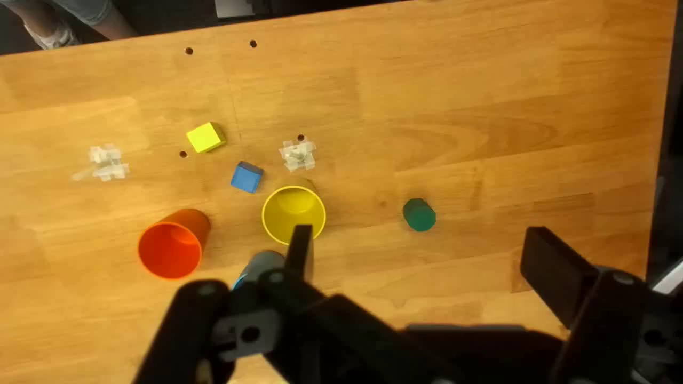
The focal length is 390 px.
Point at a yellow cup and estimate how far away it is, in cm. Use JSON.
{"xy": [292, 206], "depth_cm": 56.1}
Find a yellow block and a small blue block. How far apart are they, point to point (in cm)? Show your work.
Yellow block: at (205, 136), depth ≈ 49.6 cm
Small blue block: at (247, 174), depth ≈ 51.4 cm
Offset across the image ≈ 6.8 cm
Depth offset = 51.4 - 49.6 = 1.8 cm
Distance = sqrt(offset across the image^2 + depth offset^2) = sqrt(6.8^2 + 1.8^2) = 7.0 cm
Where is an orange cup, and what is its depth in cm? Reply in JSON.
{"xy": [172, 241], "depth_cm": 54.8}
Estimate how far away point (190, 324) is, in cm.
9.4
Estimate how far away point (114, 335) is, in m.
0.60
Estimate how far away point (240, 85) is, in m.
0.51
